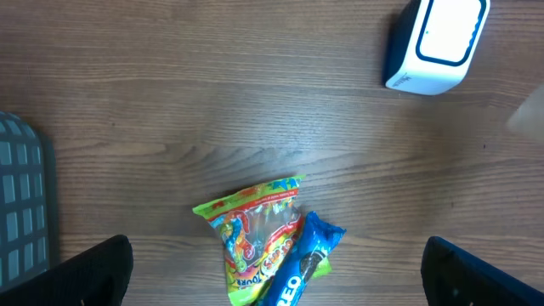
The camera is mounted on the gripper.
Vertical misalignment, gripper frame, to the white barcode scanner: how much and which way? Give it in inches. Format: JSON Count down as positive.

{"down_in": -2.4}

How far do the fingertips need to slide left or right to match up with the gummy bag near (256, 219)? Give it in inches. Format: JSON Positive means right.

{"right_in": -0.8}

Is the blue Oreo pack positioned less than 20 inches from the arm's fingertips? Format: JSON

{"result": true}

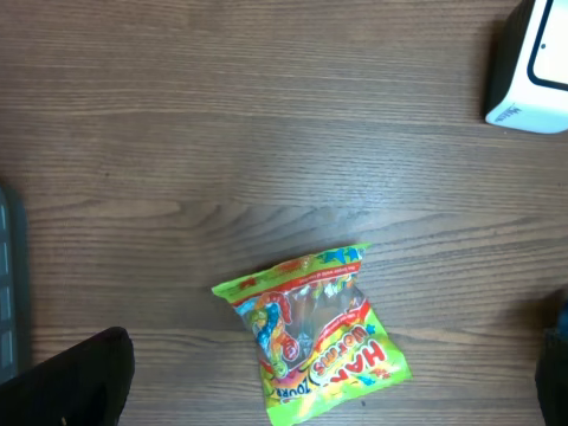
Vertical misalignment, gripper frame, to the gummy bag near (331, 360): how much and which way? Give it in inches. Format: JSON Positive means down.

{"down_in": 8.1}

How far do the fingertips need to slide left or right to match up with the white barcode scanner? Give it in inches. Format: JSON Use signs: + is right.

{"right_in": 8.1}

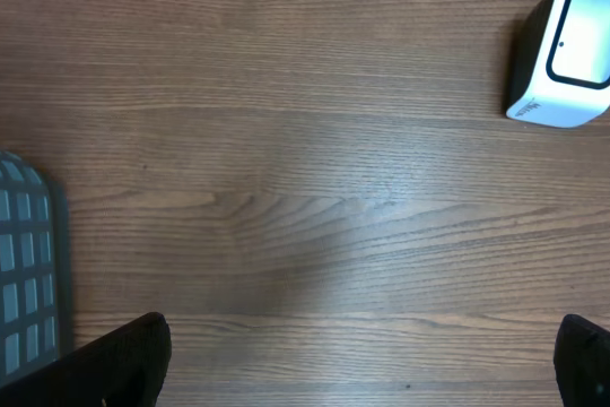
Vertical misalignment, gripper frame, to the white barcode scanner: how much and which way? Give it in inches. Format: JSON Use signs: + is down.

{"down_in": -2.6}

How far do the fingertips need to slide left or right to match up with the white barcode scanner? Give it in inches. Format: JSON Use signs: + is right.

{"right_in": 8.1}

